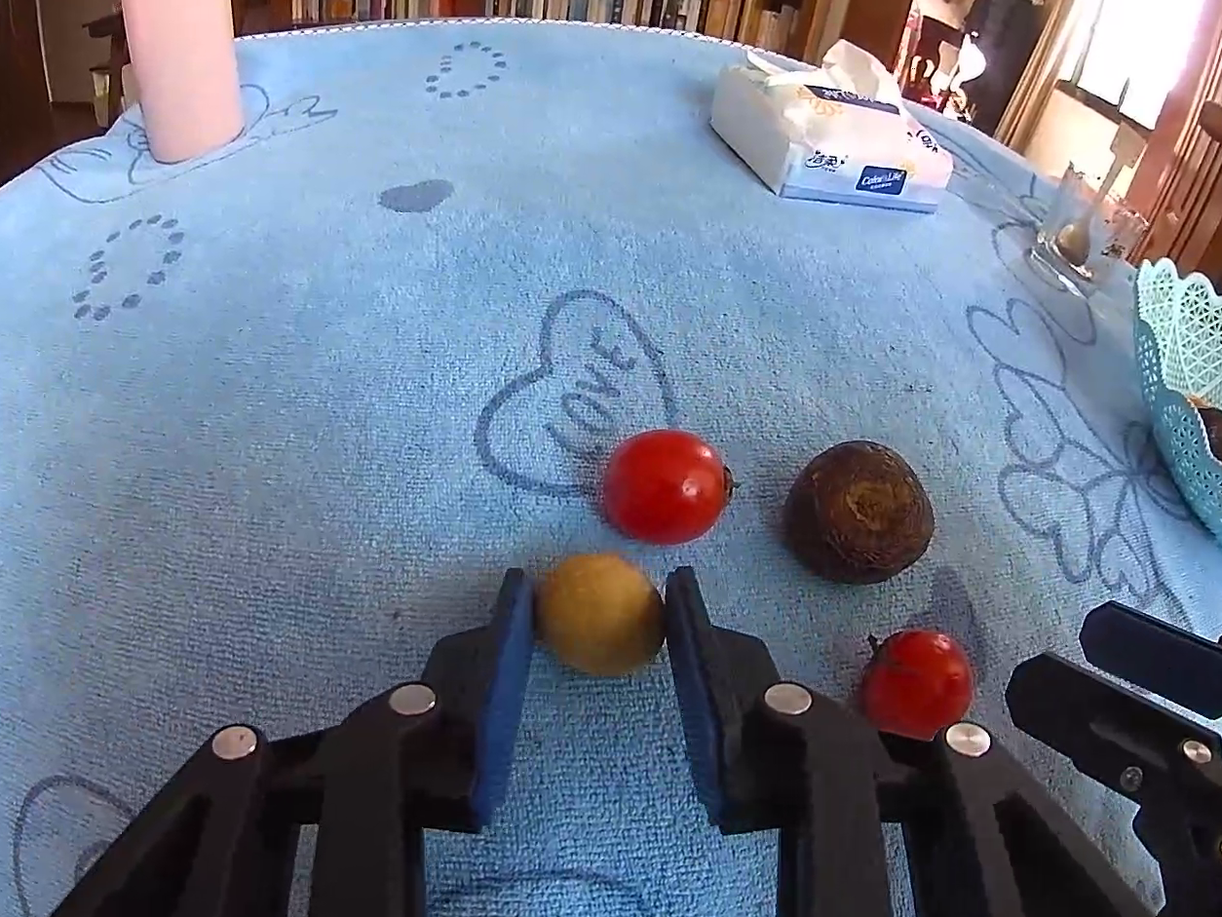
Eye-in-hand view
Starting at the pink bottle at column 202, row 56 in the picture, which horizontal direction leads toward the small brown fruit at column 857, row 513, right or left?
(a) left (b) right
b

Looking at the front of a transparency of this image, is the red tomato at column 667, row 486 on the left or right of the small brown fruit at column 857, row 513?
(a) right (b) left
b

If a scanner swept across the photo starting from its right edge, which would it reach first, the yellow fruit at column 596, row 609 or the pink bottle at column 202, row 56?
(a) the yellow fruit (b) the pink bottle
a

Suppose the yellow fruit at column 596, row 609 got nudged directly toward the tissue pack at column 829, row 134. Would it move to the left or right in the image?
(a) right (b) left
a

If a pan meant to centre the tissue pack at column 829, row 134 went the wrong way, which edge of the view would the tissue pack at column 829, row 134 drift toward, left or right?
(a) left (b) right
b

